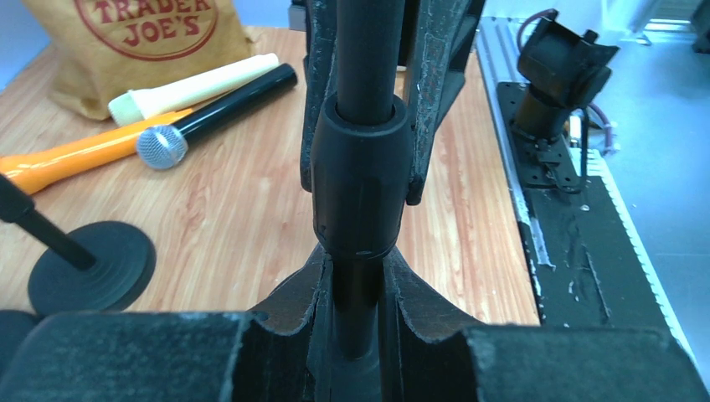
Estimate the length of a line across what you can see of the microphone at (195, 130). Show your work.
Physical size ≈ 23.0 cm
Opposite edges: (140, 157), (296, 82)
Size in the image = √((296 - 140)² + (157 - 82)²) = 173 px
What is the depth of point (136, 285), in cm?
34.1
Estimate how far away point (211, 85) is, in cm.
49.5
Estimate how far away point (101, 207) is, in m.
0.404
